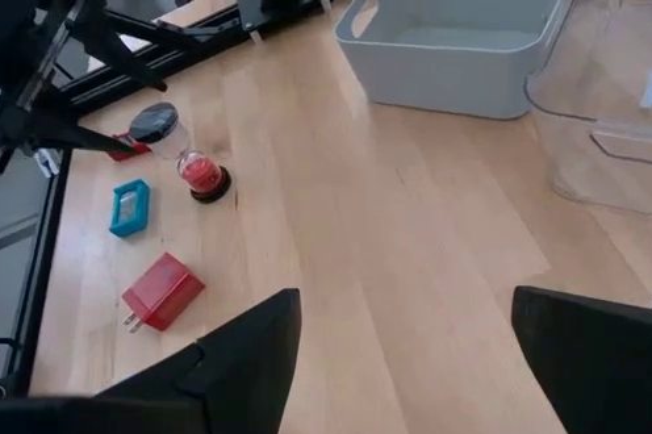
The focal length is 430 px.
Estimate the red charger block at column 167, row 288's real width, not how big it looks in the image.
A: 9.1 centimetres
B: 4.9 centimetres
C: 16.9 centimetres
B
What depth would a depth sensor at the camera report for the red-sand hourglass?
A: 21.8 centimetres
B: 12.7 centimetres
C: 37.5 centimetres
C
